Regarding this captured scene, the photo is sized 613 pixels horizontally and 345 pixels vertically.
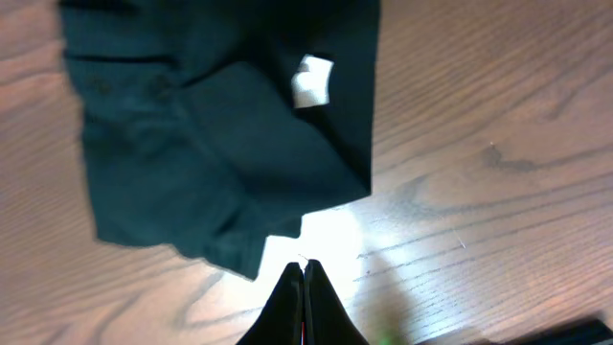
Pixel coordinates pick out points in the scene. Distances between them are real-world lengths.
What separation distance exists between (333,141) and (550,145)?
167mm

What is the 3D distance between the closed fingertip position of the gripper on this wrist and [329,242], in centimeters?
17.4

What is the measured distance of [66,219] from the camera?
10.22 inches

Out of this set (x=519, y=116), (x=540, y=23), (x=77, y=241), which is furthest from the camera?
(x=77, y=241)

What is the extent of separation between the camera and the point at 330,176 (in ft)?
0.794

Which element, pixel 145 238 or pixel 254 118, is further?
pixel 145 238

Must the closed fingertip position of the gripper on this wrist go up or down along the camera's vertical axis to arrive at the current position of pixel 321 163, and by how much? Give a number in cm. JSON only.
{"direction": "up", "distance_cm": 4.1}

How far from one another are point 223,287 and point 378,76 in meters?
0.222

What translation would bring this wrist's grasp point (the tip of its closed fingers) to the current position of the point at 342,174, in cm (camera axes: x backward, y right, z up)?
(-14.7, 3.0, 3.2)

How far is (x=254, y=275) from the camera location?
273 millimetres

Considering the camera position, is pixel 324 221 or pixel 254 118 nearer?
pixel 254 118

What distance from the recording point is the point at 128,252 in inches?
10.60

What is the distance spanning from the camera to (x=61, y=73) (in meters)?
0.222

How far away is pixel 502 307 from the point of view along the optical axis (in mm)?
286

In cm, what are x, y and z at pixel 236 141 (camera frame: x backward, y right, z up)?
(-22.8, -4.9, 2.2)

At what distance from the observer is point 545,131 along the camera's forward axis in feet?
0.765

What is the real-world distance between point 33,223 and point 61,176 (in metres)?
0.055

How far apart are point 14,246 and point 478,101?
1.310ft

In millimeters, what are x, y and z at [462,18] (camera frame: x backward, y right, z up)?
(-209, 107, 103)

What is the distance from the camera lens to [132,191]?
235mm

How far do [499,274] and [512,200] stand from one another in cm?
7.2

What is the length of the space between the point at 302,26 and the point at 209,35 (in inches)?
2.45

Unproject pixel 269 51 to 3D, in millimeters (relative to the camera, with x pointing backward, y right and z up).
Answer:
(-211, -23, 82)

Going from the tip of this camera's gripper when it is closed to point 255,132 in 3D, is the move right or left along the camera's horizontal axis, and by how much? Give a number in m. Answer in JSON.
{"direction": "left", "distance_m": 0.035}

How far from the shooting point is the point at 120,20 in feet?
0.668

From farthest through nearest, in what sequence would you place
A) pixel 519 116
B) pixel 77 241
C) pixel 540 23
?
pixel 77 241
pixel 519 116
pixel 540 23

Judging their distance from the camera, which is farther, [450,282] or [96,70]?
[450,282]
